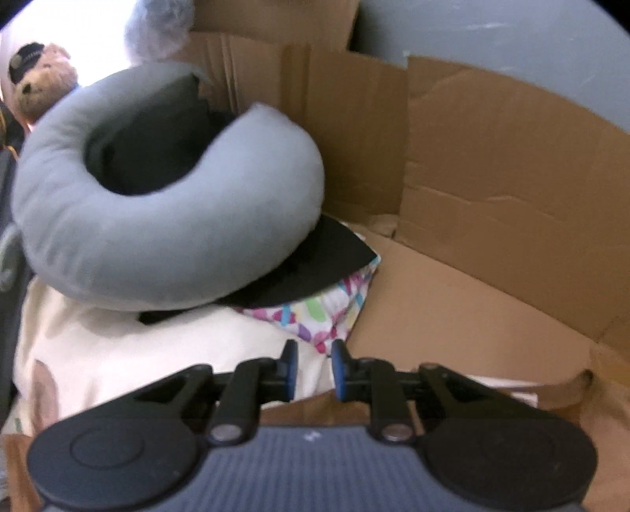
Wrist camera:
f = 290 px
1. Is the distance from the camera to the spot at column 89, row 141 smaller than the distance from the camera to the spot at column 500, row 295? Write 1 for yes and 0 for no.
1
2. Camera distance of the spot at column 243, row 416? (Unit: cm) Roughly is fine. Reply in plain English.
It's about 7 cm away.
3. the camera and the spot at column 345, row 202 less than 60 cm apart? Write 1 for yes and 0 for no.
1
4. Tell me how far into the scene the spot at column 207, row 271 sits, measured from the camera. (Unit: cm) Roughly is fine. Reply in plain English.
17 cm.
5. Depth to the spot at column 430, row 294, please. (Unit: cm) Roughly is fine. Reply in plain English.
Approximately 27 cm.
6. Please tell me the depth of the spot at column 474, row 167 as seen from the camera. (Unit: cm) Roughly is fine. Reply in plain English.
Somewhere near 23 cm.
